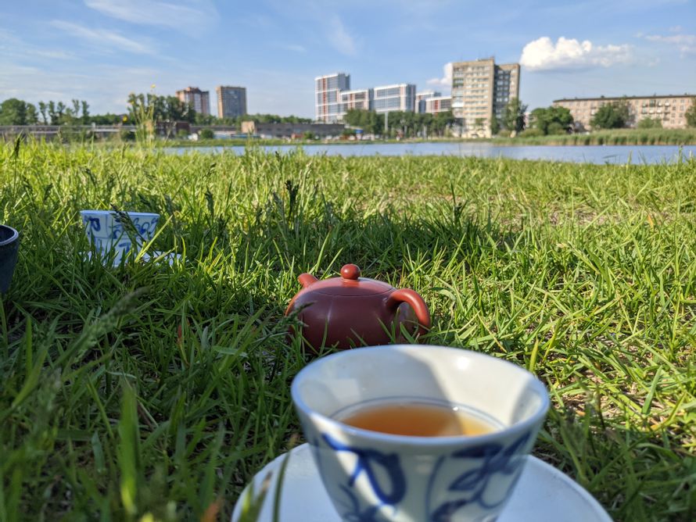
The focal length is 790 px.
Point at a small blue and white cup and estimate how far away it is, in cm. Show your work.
Position in the image: (118, 231)
Opposite edges: (84, 230), (154, 232)
Size in pixels = sqrt((154 - 84)^2 + (232 - 230)^2) = 70 px
Physical size: about 6.9 cm
Distance from the camera = focal length * physical size / size in pixels = 790 * 6.9 / 70 = 77.9 cm
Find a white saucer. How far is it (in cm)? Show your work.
Position in the image: (143, 258)
Opposite edges: (85, 258), (181, 257)
Size in pixels = sqrt((181 - 85)^2 + (258 - 257)^2) = 96 px
Physical size: about 8.9 cm
Distance from the camera = focal length * physical size / size in pixels = 790 * 8.9 / 96 = 73.2 cm
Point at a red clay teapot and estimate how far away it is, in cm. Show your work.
Position in the image: (354, 309)
Opposite edges: (288, 308), (429, 314)
Size in pixels = sqrt((429 - 288)^2 + (314 - 308)^2) = 141 px
Physical size: about 10.8 cm
Distance from the camera = focal length * physical size / size in pixels = 790 * 10.8 / 141 = 60.5 cm
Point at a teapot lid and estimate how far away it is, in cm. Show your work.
Position in the image: (349, 284)
Opposite edges: (308, 286), (393, 287)
Size in pixels = sqrt((393 - 308)^2 + (287 - 286)^2) = 85 px
Physical size: about 6.7 cm
Distance from the camera = focal length * physical size / size in pixels = 790 * 6.7 / 85 = 62.3 cm
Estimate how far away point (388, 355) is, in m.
0.397
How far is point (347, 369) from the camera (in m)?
0.390
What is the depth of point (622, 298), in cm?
69.7
